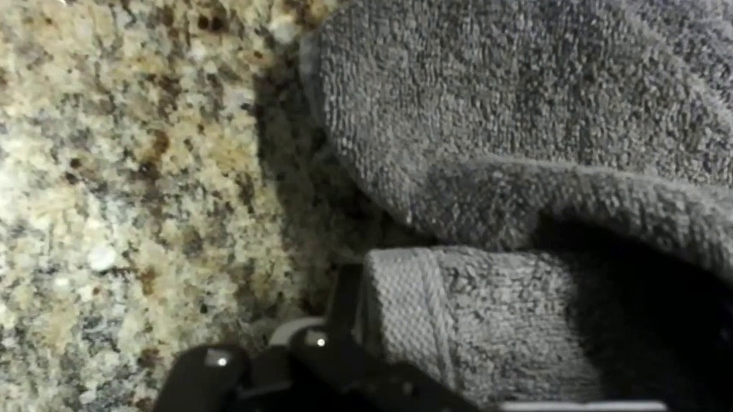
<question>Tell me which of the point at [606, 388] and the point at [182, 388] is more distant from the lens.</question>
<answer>The point at [606, 388]</answer>
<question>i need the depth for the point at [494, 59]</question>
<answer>8 inches</answer>
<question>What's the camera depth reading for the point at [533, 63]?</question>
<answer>7 inches</answer>
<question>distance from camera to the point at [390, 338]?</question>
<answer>6 inches</answer>
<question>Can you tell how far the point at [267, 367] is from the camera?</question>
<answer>4 inches</answer>
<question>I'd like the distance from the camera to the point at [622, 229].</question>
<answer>5 inches</answer>
